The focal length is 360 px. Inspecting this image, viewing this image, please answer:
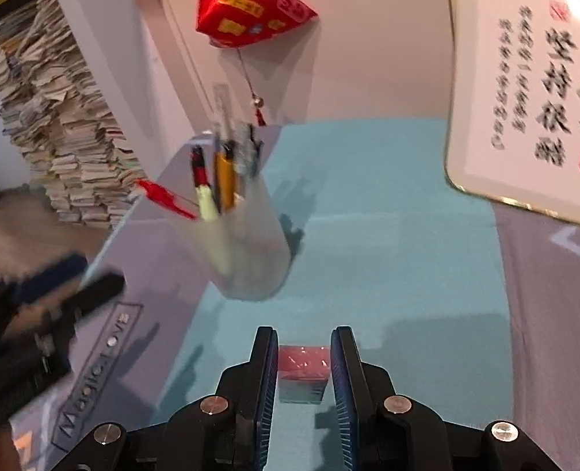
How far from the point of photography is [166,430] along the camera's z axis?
0.068 m

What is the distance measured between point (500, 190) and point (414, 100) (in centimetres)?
37.7

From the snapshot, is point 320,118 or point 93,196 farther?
point 93,196

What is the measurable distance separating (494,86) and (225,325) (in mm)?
307

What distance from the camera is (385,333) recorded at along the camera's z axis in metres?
0.235

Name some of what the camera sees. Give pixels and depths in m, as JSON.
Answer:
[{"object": "pink-topped eraser", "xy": [304, 360], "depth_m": 0.123}]

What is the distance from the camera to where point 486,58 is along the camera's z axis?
24.6 centimetres

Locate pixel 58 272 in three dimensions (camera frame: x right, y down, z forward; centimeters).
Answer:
(-15.1, 2.3, 19.5)

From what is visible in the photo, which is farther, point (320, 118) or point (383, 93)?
point (320, 118)

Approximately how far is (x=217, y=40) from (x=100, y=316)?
1.424 ft

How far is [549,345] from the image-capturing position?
0.186m

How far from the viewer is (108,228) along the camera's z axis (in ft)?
4.527

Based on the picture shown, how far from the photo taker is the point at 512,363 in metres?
0.189

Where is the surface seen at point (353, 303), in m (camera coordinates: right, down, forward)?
(0.047, 0.051, 0.259)

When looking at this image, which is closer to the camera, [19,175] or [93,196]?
[93,196]

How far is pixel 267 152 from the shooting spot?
44.4 centimetres

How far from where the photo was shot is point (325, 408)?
0.209m

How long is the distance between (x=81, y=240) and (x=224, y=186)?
1445mm
